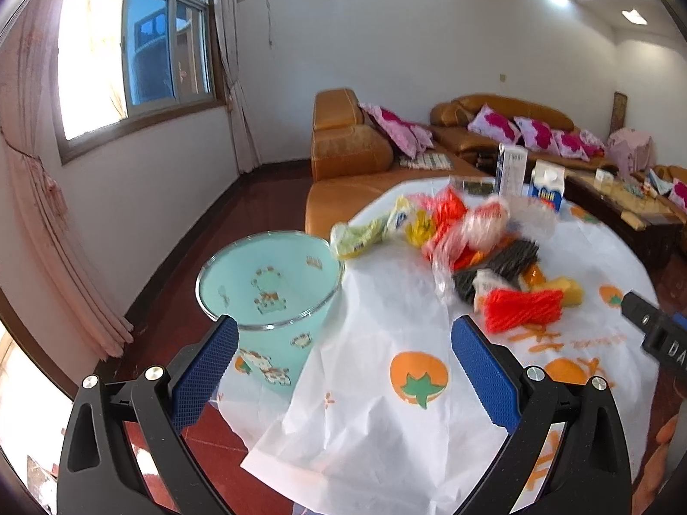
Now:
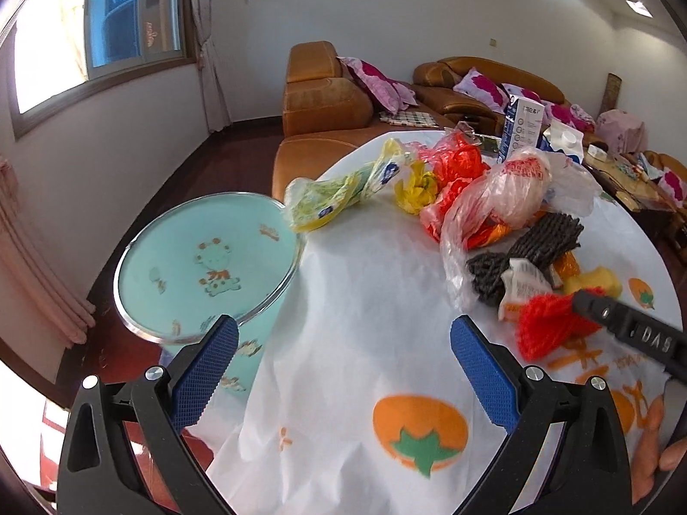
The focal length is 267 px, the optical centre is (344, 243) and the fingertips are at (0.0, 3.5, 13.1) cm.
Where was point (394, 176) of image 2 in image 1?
[404, 222]
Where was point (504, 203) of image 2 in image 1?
[474, 236]
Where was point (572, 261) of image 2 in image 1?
[538, 273]
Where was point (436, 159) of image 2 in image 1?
[434, 207]
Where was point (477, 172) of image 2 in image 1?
[459, 216]
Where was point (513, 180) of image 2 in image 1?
[479, 221]
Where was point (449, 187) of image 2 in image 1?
[441, 227]
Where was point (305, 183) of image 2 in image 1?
[343, 227]
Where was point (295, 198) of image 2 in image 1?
[338, 237]
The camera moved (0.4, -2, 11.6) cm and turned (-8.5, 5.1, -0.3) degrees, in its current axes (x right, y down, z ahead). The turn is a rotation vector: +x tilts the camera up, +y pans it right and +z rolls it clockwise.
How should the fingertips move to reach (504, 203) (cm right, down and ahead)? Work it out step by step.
Same point in image 1: (474, 236)
Lens distortion: too large to triangulate
Estimated depth ≈ 17.3 cm
Right of the camera ≈ 12.0 cm
Down from the camera ≈ -3.1 cm
Offset = (right, down, depth) - fingertips = (12.0, -3.1, 17.3) - (0.0, 3.5, 13.1) = (12.0, -6.6, 4.2) cm
Between the fingers? no
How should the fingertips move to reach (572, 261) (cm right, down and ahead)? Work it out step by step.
Same point in image 1: (538, 273)
Lens distortion: too large to triangulate
Estimated depth ≈ 19.4 cm
Right of the camera ≈ 22.9 cm
Down from the camera ≈ 1.8 cm
Offset = (right, down, depth) - fingertips = (22.9, 1.8, 19.4) - (0.0, 3.5, 13.1) = (22.9, -1.7, 6.3) cm
Between the fingers? no
